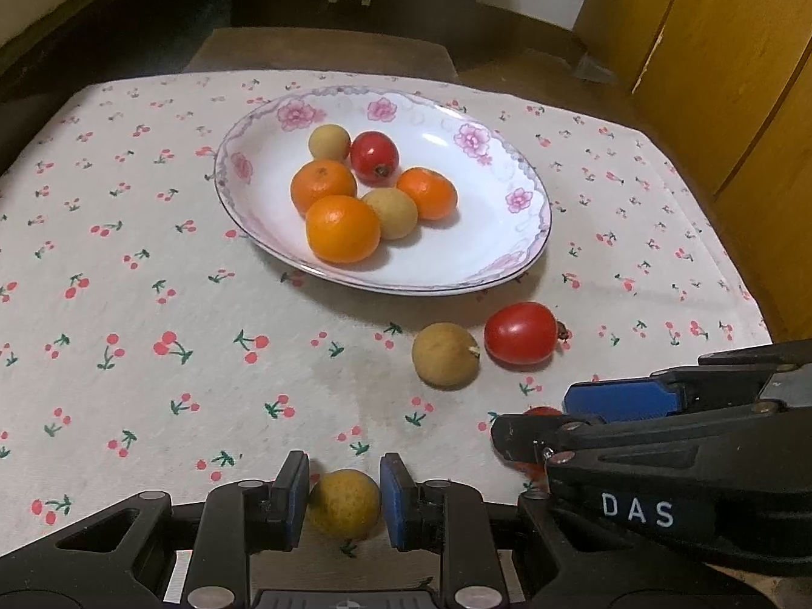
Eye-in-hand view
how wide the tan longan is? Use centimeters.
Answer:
2.5 cm.
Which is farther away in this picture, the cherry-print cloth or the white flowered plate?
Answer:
The white flowered plate.
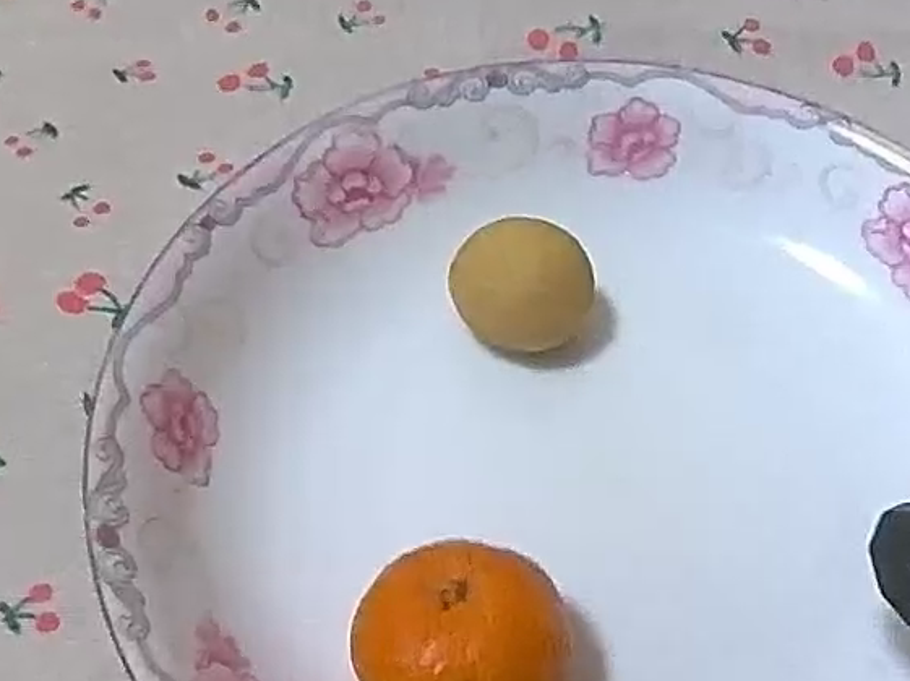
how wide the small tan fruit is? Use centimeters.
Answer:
2.7 cm.
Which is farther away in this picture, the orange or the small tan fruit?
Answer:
The small tan fruit.
